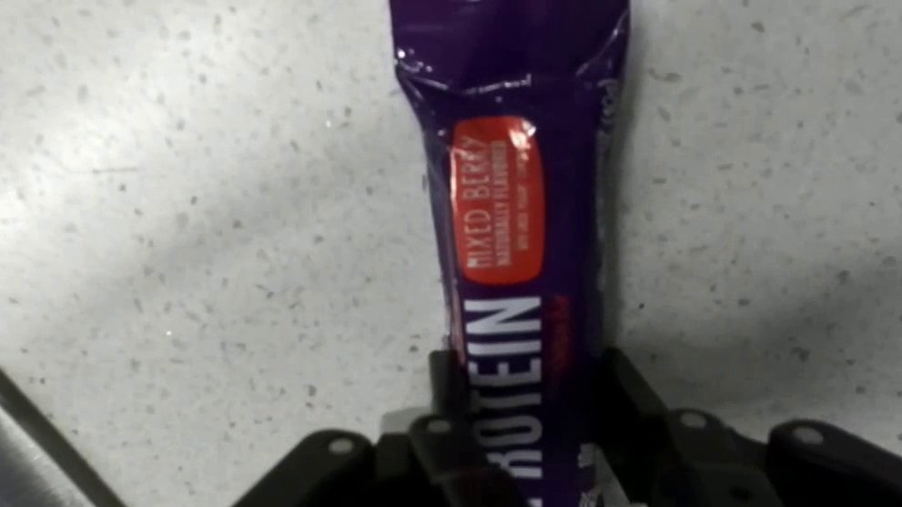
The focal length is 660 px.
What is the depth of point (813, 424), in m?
0.123
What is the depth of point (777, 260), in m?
0.156
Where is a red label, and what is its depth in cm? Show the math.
Pixel: (495, 176)
Endpoints: (491, 116), (504, 284)
Size in the image = sqrt((504 - 491)**2 + (284 - 116)**2) = 169 px
True size ~ 3.4 cm
Depth = focal length * true size / size in the image = 660 * 3.4 / 169 = 13.3 cm
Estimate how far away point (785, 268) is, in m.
0.156
